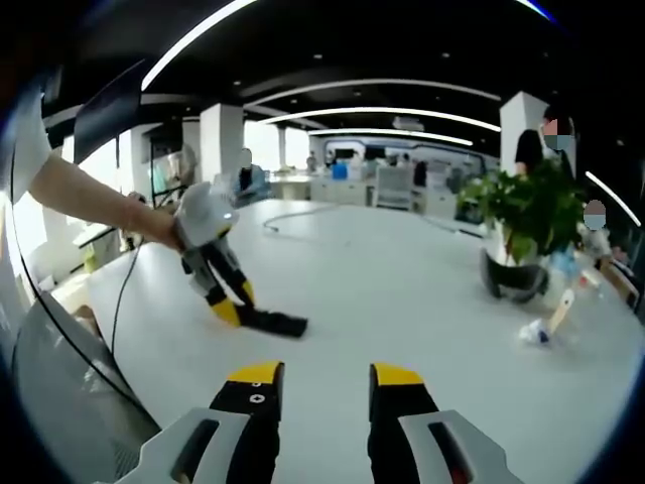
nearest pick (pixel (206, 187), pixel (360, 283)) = Pixel (206, 187)
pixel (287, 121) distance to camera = 445.4 centimeters
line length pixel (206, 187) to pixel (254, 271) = 25.2 centimeters
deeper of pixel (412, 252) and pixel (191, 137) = Pixel (191, 137)
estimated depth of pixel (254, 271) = 45.3 centimeters
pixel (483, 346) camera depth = 23.6 centimeters
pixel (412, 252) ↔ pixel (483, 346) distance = 35.3 centimeters
